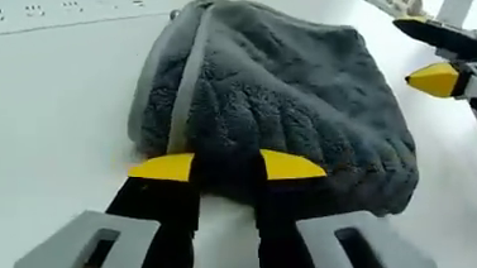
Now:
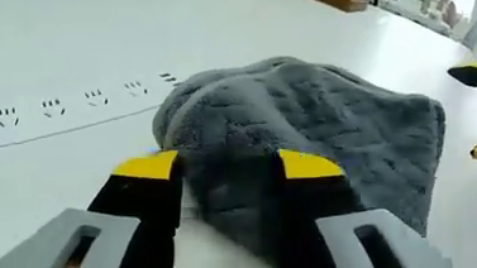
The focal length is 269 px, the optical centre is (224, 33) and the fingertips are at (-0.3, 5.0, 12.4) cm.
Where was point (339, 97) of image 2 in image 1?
[287, 36]
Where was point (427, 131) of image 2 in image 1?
[368, 58]
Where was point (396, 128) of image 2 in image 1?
[341, 58]
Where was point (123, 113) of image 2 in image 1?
[96, 19]
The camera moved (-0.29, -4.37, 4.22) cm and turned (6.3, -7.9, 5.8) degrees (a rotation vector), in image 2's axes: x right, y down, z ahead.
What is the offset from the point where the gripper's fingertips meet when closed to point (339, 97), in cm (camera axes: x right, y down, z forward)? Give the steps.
Match in image 1: (287, 36)
Lens distortion: too large to triangulate
Estimated depth ≈ 19.5 cm
Right of the camera ≈ 9.2 cm
Down from the camera ≈ 5.1 cm
From the fingertips = (right, down, depth) - fingertips = (9.2, 5.1, 19.5) - (-0.3, 5.0, 12.4) = (9.5, 0.1, 7.1) cm
Between the fingers? no
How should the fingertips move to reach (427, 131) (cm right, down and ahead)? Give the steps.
Match in image 1: (368, 58)
Lens distortion: too large to triangulate
Estimated depth ≈ 14.6 cm
Right of the camera ≈ 15.0 cm
Down from the camera ≈ 7.2 cm
From the fingertips = (right, down, depth) - fingertips = (15.0, 7.2, 14.6) - (-0.3, 5.0, 12.4) = (15.3, 2.2, 2.2) cm
Between the fingers? no
